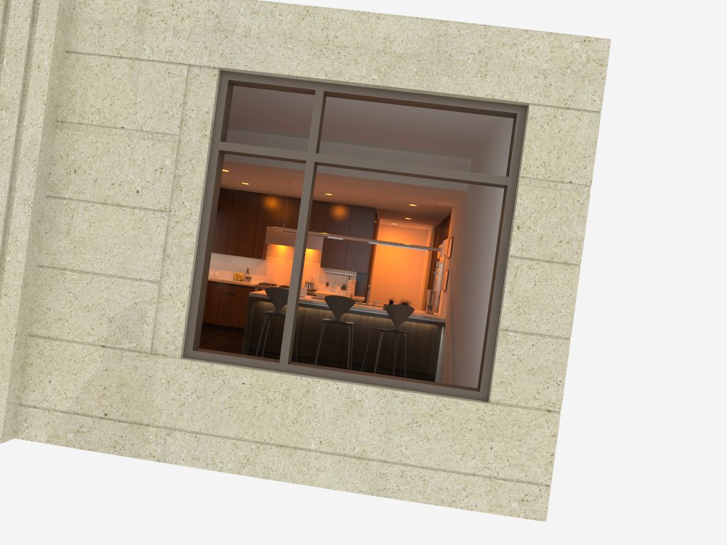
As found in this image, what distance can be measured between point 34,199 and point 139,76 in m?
1.20

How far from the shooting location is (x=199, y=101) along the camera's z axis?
4739 mm

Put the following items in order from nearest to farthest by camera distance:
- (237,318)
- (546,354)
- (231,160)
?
(546,354) < (231,160) < (237,318)

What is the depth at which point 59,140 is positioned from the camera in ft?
15.8

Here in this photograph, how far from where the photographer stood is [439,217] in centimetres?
1181

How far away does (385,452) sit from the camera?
4606mm

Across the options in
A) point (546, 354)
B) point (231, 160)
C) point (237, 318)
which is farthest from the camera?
point (237, 318)

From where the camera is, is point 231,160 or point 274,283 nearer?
point 231,160

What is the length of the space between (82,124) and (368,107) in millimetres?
2591

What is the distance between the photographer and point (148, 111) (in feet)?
15.6

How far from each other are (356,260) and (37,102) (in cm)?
736

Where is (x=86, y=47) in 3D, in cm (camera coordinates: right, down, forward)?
(-211, -171, 479)

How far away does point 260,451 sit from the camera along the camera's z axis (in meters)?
4.66

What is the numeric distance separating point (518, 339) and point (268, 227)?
776 cm

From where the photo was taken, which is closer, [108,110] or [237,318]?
[108,110]

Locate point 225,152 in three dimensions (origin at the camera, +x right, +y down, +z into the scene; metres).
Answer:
(-1.06, -0.93, 4.85)

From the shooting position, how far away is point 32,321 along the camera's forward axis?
481 cm

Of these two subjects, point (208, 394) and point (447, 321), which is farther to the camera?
point (447, 321)

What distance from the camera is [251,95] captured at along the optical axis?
6.24 metres

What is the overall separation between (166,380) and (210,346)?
4694mm

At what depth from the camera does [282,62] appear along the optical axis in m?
4.67

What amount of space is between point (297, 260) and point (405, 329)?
14.3 ft

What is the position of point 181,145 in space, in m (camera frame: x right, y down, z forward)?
(-1.37, -0.96, 4.75)
